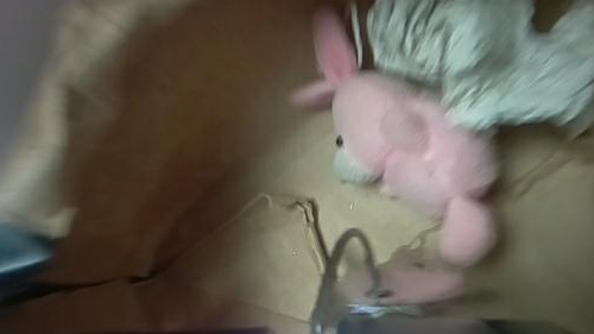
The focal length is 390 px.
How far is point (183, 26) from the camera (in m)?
0.122
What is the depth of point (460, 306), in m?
0.153
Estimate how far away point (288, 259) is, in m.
0.184
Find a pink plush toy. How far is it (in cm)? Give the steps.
Pixel: (397, 138)
Edge pixels: (361, 183), (432, 95)
Apparent size = √((432 − 361)² + (183 − 95)²) = 113 px
Physical size ≈ 4.0 cm
Depth = focal length × physical size / apparent size = 390 × 4.0 / 113 = 13.8 cm
